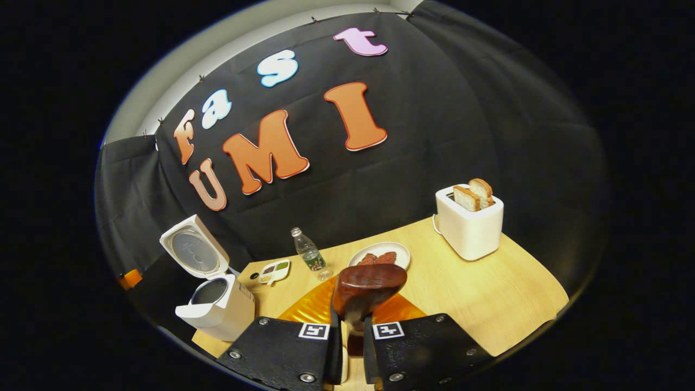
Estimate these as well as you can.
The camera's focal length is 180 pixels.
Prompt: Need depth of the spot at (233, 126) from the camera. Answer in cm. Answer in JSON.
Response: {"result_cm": 57.7}

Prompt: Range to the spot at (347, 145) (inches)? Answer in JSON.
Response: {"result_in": 23.4}

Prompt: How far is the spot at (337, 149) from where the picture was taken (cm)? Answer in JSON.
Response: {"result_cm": 60.2}

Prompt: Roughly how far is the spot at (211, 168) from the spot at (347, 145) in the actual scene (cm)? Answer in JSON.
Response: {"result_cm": 67.0}

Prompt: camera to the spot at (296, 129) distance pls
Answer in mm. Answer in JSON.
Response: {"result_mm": 583}

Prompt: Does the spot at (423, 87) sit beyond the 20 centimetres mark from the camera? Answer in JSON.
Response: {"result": true}

